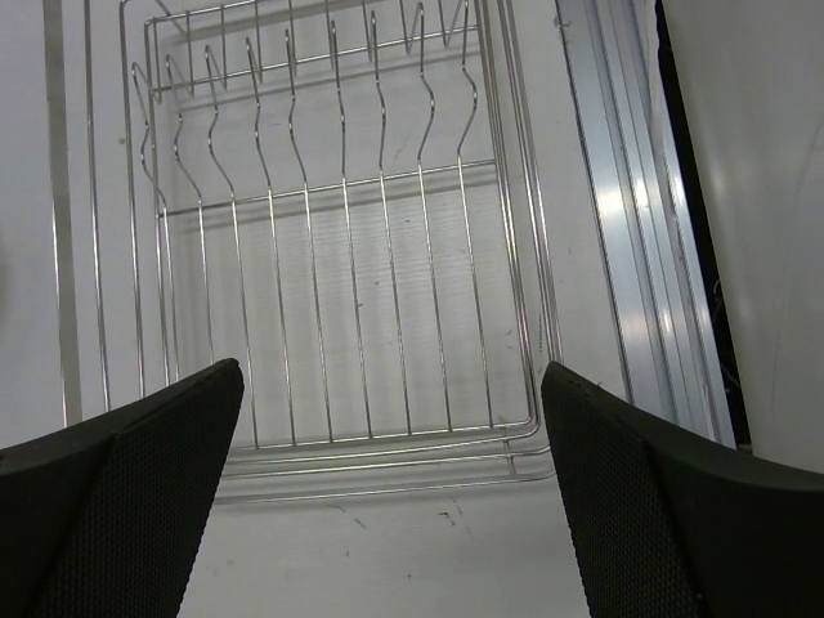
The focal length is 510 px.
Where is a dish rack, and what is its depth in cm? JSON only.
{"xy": [322, 218], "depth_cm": 41.2}
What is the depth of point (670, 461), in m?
0.077
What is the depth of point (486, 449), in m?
0.382
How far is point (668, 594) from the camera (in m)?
0.078
